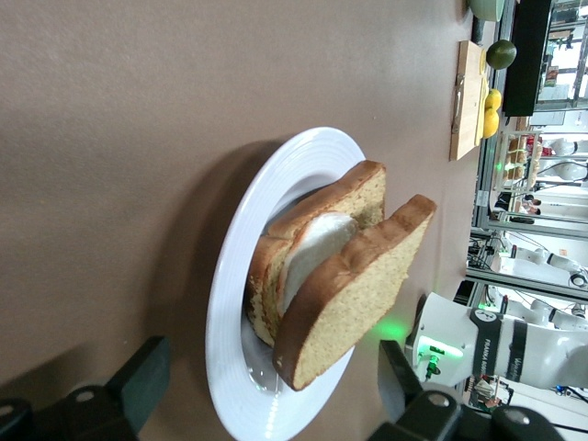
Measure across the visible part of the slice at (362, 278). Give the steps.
Actual span ~ 15.2 cm
Endpoints: (275, 366), (435, 206)
Span in pixels = sqrt((435 - 275)**2 + (366 - 206)**2) = 226 px
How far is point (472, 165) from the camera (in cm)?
109.9
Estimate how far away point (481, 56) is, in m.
0.84
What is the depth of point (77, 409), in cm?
10.7
